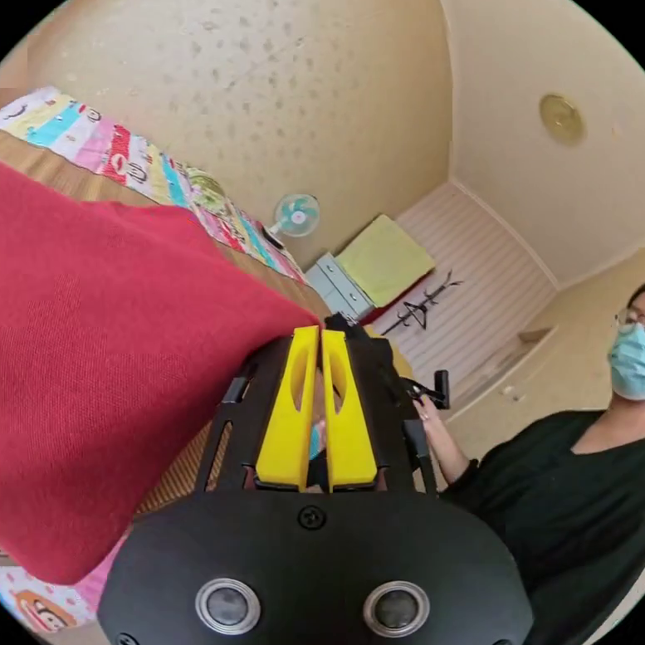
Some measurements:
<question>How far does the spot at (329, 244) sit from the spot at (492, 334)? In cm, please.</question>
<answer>248.1 cm</answer>
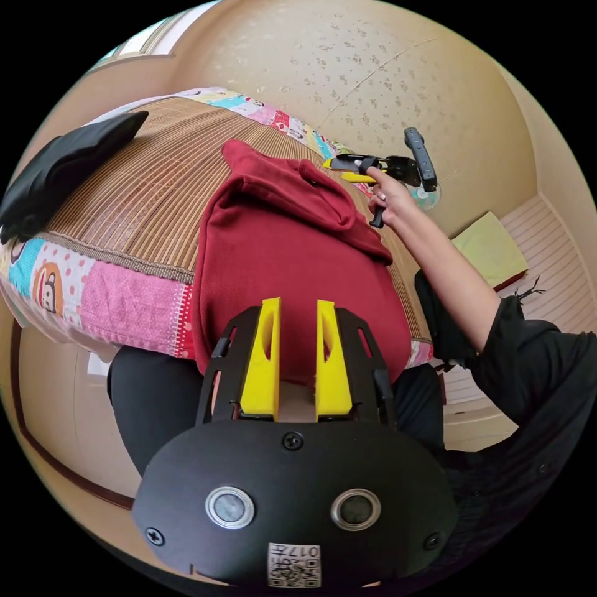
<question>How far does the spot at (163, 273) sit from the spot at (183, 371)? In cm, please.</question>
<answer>11.1 cm</answer>
